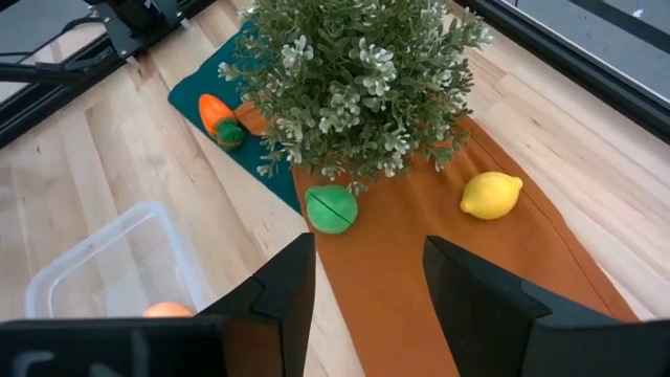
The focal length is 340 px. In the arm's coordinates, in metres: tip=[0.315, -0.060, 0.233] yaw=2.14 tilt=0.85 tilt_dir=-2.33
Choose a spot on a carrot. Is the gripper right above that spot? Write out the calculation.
Carrot: at (219, 115)
Spot straight below the gripper: (410, 320)
Offset right in the image ≈ -0.208 m
Offset up in the image ≈ 0.243 m
Image right, in the arm's axes = (cos(yaw), sin(yaw)) = (cos(2.14), sin(2.14)) = (-0.539, 0.842)
Image up, in the arm's axes = (-sin(yaw), cos(yaw)) = (-0.842, -0.539)
Move = offset right × image right + offset up × image up = -0.208 × (-0.539, 0.842) + 0.243 × (-0.842, -0.539) = (-0.092, -0.306) m
Goal = tip + move = (0.315, -0.060) + (-0.092, -0.306) = (0.223, -0.366) m
Distance to move = √((-0.092)² + (-0.306)²) = 0.320 m
Lined up (within 0.02 m)? 0.320 ≥ 0.02, so no
